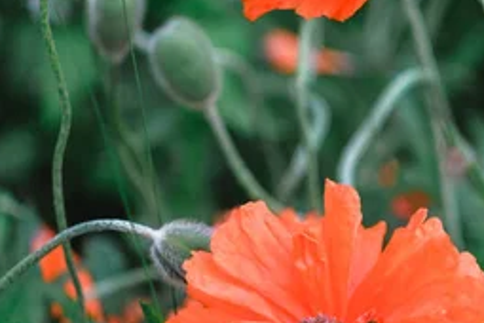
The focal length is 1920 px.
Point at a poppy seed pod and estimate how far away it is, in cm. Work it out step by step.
Location: (185, 63)
Endpoints: (167, 21), (204, 109)
Apparent span = √((204 − 167)² + (109 − 21)²) = 95 px
Physical span ≈ 3.1 cm
Depth = focal length × physical span / apparent span = 1920 × 3.1 / 95 = 62.7 cm
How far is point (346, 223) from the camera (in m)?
0.49
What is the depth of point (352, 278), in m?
0.51
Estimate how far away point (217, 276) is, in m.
0.49
